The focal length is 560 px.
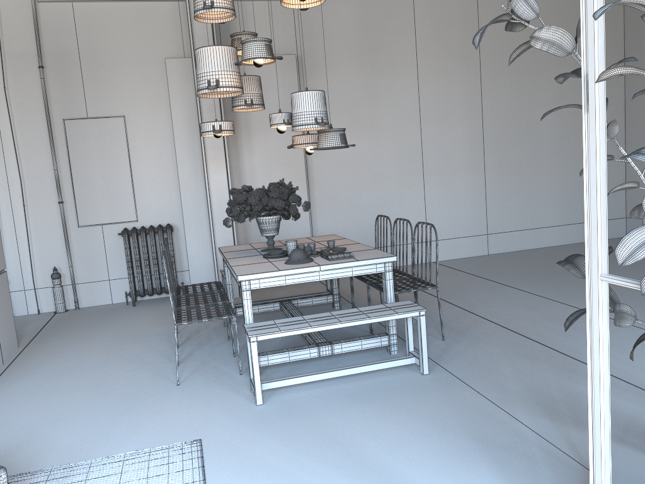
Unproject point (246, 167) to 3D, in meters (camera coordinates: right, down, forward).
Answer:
(-0.99, -0.97, 7.28)

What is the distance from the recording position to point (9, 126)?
21.9ft

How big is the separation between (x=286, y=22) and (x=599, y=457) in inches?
269

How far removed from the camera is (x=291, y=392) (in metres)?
3.85

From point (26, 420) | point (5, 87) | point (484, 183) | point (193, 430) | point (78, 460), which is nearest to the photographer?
point (78, 460)

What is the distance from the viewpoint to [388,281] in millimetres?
4361

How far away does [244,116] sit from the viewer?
7201 mm

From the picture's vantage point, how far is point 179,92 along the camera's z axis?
6.97 metres

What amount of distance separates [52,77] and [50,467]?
520cm

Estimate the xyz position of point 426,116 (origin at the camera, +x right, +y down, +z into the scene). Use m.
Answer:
(1.49, -1.80, 8.02)

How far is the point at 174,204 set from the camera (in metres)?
7.26

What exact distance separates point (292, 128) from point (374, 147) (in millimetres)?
3527

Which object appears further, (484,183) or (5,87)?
(484,183)

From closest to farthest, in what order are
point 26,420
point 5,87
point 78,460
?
1. point 78,460
2. point 26,420
3. point 5,87

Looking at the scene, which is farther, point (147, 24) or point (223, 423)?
point (147, 24)

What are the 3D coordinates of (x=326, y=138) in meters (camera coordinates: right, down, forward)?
(0.04, -0.90, 4.83)

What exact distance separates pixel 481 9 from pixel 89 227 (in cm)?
619

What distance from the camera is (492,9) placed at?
8.10 meters

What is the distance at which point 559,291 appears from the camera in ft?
19.6

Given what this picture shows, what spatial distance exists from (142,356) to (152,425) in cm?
151

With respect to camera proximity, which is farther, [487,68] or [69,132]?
[487,68]

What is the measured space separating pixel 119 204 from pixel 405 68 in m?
4.30

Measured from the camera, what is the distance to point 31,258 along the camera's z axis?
272 inches
